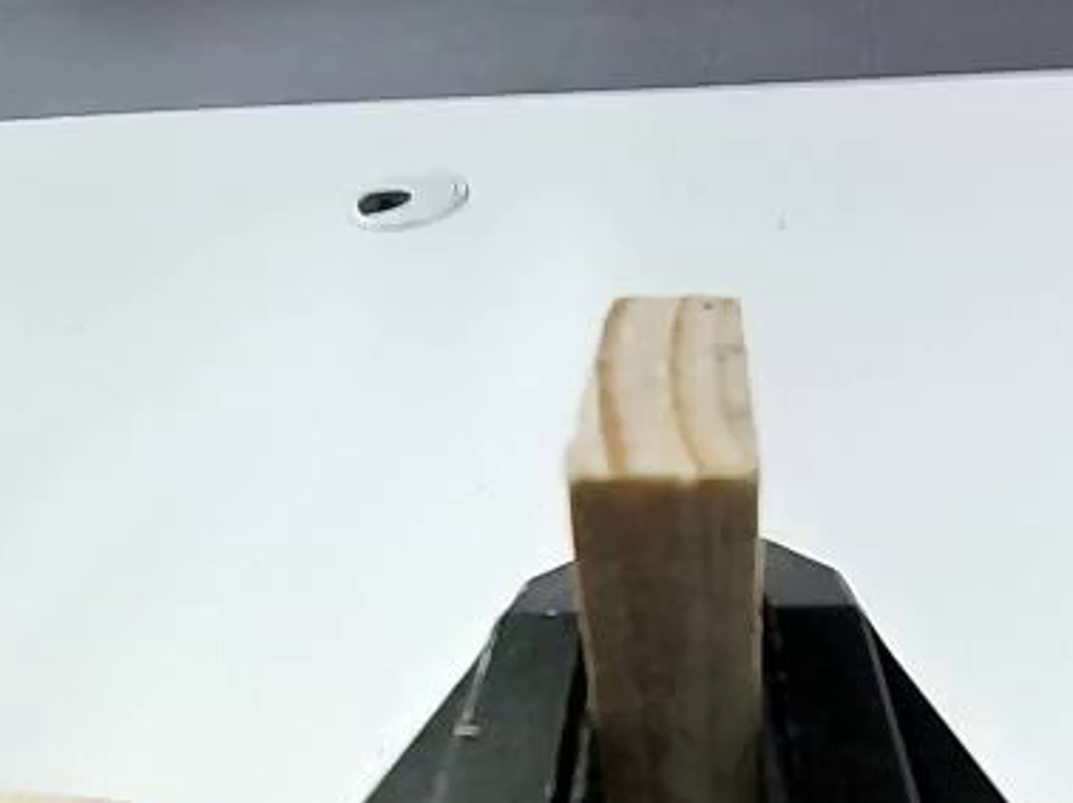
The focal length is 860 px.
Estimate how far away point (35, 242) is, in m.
0.45
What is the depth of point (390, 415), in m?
0.31
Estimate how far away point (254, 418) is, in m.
0.32
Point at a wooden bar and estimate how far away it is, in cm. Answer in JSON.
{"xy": [671, 449], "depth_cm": 5.9}
